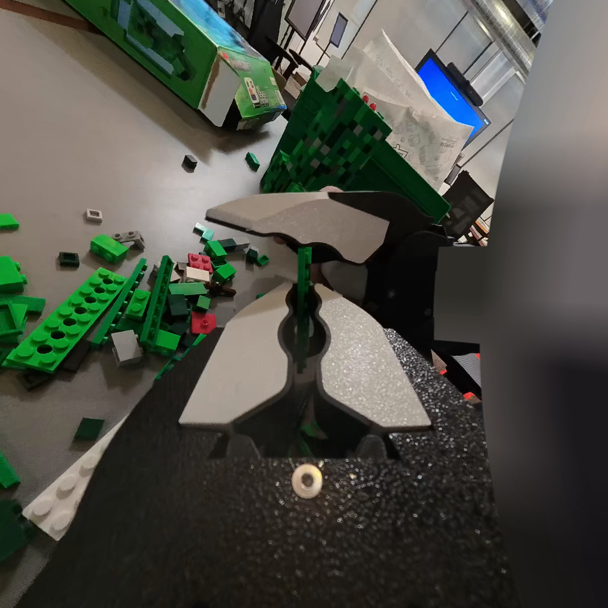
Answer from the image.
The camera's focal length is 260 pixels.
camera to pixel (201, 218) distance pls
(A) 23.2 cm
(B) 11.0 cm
(A)
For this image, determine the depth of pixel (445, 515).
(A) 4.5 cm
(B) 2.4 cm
(A)
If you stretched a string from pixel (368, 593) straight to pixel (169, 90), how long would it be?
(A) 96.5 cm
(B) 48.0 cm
(B)
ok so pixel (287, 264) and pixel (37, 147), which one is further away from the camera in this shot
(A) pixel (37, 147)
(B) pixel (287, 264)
(B)
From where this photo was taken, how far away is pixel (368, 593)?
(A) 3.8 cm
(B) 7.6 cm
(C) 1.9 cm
(A)
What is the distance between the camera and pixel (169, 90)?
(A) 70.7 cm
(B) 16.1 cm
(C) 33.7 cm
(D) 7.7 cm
(C)
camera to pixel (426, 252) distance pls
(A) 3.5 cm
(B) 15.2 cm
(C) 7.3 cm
(B)
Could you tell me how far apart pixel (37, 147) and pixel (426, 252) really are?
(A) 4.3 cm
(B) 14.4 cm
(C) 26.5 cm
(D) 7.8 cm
(C)
